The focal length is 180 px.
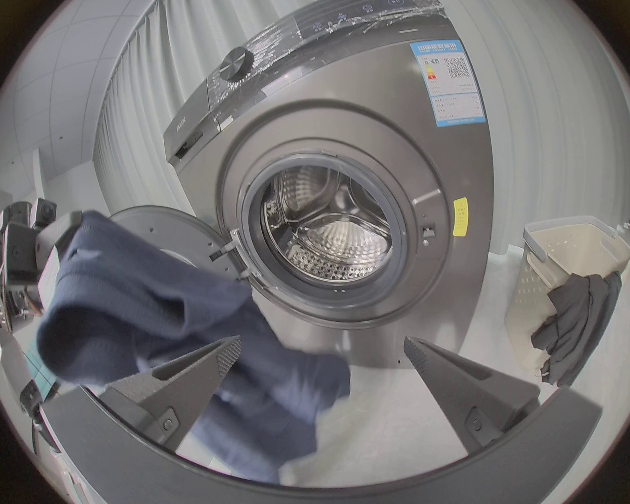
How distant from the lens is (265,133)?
23.8cm

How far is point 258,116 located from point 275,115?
1.12 inches

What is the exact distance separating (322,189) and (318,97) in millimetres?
369

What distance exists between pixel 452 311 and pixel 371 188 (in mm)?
279

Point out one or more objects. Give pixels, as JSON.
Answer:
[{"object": "blue cloth", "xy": [163, 315]}]

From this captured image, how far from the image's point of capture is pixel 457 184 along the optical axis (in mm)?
177

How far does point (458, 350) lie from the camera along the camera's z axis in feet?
1.053

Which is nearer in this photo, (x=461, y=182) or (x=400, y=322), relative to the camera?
(x=461, y=182)

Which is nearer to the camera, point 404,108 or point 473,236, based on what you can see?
point 404,108

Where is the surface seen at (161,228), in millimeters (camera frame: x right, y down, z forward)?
(-314, -47, 287)

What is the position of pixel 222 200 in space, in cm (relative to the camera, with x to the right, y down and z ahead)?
(-20.1, -11.2, 34.7)

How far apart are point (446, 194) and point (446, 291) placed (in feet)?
0.559

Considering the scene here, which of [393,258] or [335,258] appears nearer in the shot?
[393,258]

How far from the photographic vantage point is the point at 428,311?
0.969ft

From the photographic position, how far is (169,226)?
0.294 m

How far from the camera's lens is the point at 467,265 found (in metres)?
0.222

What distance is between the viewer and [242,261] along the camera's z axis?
1.375 ft

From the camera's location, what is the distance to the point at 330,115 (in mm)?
194
